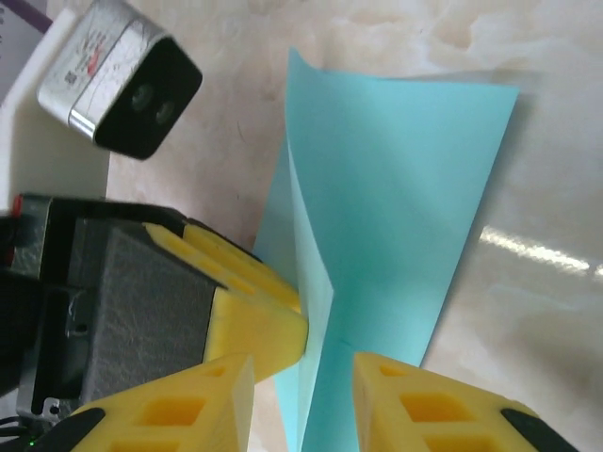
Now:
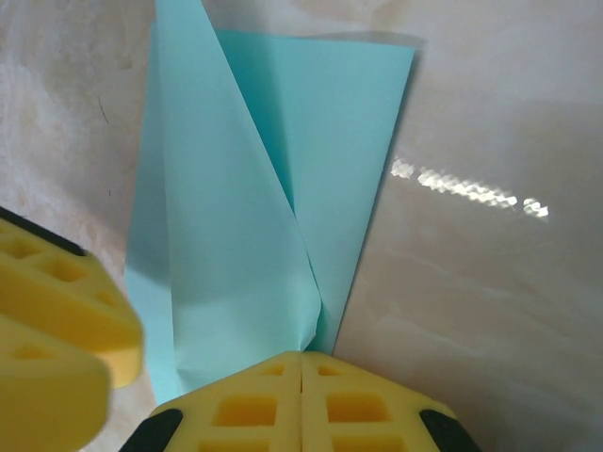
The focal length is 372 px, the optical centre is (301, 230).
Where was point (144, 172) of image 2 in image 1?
[277, 180]
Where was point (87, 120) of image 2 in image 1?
[223, 140]
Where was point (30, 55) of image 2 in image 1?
hidden
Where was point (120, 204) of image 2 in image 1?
[248, 206]
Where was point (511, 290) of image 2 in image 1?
[599, 256]
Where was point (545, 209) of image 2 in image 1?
out of view
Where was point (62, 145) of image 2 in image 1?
[194, 160]
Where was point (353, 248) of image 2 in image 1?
[468, 231]
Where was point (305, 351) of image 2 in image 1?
moved
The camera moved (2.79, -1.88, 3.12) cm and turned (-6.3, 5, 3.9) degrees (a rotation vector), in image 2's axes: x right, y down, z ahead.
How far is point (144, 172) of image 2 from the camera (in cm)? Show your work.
In image 1: (277, 180)
Lens distortion: small
Without the rotation = (277, 180) rotated by (6.3, -5, -3.9) degrees = (238, 140)
Shift in x = 238 - 144 = 94 px
Pixels from centre = 238 - 301 = -63 px
Depth = (focal length * move right - pixels from centre * move ahead) / shift = (372 * 2.79 - (-63) * 3.12) / 94 = (1037.88 - (-196.56)) / 94 = 1234.44 / 94 = 13.1 cm
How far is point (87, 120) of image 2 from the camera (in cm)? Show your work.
In image 1: (223, 140)
Lens distortion: small
Without the rotation = (223, 140) rotated by (6.3, -5, -3.9) degrees = (177, 100)
Shift in x = 177 - 87 = 90 px
Pixels from centre = 177 - 301 = -124 px
Depth = (focal length * move right - pixels from centre * move ahead) / shift = (372 * 2.79 - (-124) * 3.12) / 90 = (1037.88 - (-386.88)) / 90 = 1424.76 / 90 = 15.8 cm
